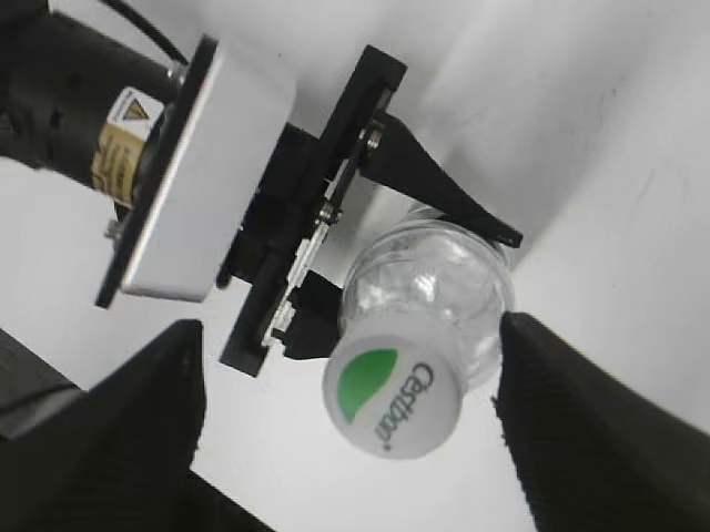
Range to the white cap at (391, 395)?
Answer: ~5 in
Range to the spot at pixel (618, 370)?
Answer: ~11 in
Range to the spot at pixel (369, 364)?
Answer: ~5 in
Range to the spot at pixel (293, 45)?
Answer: ~11 in
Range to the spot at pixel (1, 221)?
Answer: ~14 in
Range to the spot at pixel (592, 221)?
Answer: ~10 in
